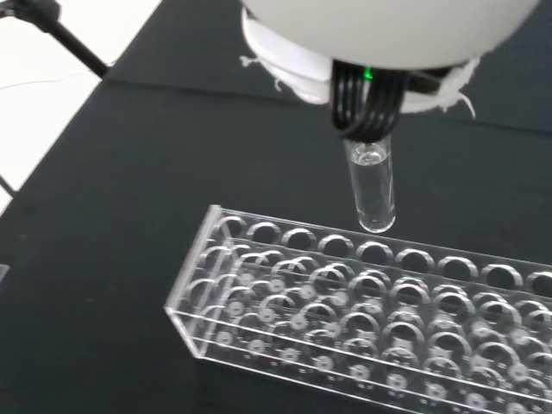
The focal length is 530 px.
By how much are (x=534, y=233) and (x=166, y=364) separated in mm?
282

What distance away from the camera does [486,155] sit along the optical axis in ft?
1.458

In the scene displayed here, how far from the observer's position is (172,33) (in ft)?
2.008

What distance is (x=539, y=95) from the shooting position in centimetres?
48.1

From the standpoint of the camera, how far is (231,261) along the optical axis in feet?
1.227

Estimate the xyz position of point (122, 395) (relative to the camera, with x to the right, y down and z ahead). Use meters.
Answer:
(-0.104, 0.125, 0.354)

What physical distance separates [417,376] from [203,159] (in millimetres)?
262

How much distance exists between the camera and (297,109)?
1.661 ft

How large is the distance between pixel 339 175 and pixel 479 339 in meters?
0.174

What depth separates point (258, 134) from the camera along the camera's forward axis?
0.492m

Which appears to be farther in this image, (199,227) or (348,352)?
(199,227)

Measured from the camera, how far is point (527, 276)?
369 mm

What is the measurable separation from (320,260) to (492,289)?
0.384ft

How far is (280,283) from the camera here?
1.231ft

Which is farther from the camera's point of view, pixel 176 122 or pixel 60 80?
pixel 60 80

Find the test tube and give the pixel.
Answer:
(371, 194)

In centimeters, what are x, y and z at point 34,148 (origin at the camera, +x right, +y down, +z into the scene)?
(-69.2, -16.8, 150.7)

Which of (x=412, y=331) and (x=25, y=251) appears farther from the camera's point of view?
(x=25, y=251)
